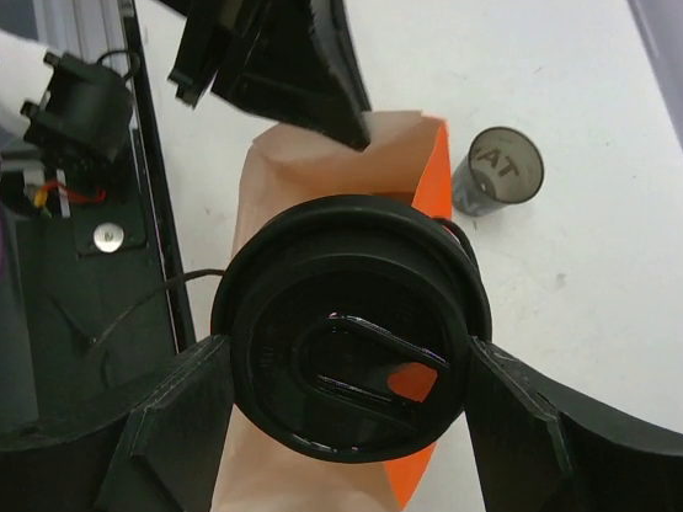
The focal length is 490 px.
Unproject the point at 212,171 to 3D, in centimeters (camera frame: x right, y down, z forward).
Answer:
(-14.4, -9.4, 54.4)

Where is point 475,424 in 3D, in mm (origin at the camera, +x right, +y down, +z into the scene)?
(34, 42, 120)

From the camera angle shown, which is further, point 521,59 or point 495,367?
point 521,59

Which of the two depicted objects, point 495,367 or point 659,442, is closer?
point 659,442

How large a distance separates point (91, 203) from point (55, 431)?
19.27 inches

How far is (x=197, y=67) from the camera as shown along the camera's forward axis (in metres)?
0.21

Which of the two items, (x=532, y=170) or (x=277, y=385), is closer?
(x=277, y=385)

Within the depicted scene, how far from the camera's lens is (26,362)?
1.535 feet

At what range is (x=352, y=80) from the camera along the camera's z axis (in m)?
0.24

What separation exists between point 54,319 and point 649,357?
2.248ft

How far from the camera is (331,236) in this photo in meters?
0.14

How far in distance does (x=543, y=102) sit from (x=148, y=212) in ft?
1.72

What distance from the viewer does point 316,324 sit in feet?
0.45

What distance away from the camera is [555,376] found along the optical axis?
56.8cm

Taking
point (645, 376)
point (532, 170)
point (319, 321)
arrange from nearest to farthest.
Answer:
point (319, 321), point (532, 170), point (645, 376)

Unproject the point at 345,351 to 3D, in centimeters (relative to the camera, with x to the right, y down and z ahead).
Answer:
(0.1, 2.8, 14.1)

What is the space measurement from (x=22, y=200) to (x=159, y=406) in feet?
1.68

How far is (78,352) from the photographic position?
1.558ft

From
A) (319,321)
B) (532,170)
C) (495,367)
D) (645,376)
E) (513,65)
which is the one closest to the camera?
(495,367)

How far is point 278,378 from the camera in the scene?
0.14 metres

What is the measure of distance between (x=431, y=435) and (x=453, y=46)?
2.022ft

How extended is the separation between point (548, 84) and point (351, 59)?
0.53 meters

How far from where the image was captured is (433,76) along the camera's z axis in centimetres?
62.8
